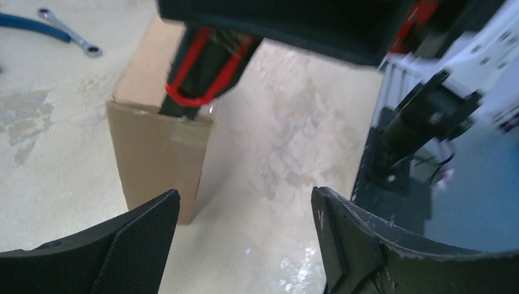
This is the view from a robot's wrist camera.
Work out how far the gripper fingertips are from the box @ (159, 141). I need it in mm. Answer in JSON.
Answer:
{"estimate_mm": 70}
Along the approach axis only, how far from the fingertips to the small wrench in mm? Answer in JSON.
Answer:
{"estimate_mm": 312}
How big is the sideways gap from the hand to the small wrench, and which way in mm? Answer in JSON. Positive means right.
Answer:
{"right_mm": -262}
